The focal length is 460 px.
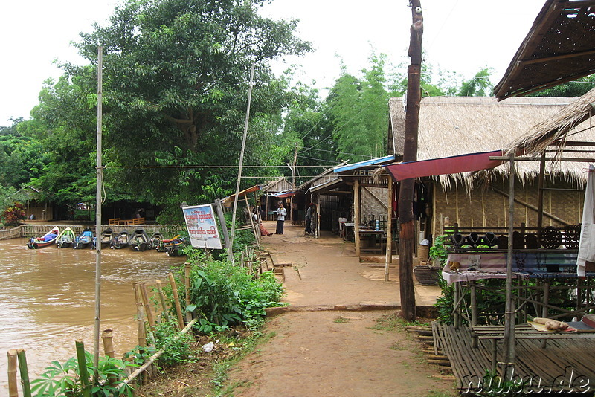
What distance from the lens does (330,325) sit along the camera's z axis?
6.91m

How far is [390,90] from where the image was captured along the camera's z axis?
1029 inches

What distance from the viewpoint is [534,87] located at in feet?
18.0

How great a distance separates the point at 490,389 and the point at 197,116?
48.3 ft

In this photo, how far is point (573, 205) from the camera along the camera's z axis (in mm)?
11844

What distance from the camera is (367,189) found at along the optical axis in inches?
768

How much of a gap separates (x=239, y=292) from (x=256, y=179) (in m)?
10.2

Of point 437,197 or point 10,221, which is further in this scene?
point 10,221

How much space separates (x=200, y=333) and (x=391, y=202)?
6110mm

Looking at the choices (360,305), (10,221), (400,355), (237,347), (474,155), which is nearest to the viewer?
(474,155)

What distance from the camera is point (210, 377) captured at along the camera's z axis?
549 cm

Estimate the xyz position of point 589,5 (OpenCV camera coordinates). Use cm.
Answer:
(246, -163, 386)

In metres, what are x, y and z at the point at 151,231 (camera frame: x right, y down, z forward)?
(-8.47, 1.92, 26.58)

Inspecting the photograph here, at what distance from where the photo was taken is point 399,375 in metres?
4.87

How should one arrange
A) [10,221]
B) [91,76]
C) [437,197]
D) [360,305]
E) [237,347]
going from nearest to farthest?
1. [237,347]
2. [360,305]
3. [437,197]
4. [91,76]
5. [10,221]

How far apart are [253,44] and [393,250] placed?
8945mm

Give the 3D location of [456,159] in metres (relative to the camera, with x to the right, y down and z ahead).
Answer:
(1.65, -0.41, 4.77)

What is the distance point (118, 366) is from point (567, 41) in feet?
18.2

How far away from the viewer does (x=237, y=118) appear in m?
15.2

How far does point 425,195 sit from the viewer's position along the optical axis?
1195 centimetres

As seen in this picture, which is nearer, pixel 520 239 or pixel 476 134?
pixel 520 239

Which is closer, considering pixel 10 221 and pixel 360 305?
pixel 360 305

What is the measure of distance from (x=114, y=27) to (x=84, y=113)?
3.12 meters
